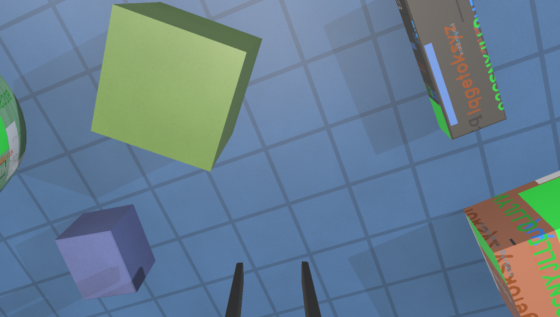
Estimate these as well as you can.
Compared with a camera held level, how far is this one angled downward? 68 deg
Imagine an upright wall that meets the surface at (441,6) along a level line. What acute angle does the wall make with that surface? 90 deg
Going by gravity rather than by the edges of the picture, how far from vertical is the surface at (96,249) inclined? 90 deg
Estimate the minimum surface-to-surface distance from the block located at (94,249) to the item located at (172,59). 5.8 cm
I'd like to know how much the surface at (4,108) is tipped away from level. 75 deg
